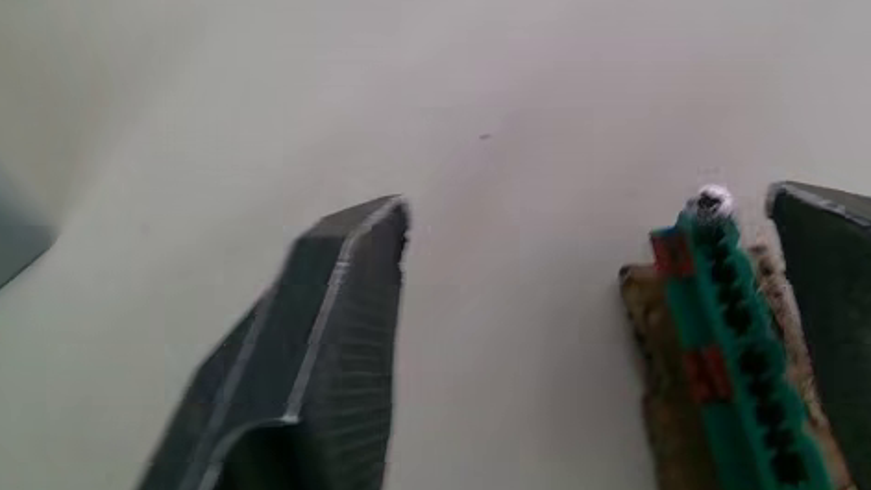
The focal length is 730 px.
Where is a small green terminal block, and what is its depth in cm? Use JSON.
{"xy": [772, 472], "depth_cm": 9.8}
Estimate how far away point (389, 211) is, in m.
0.099
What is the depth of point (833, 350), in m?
0.087
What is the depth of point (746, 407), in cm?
10.2
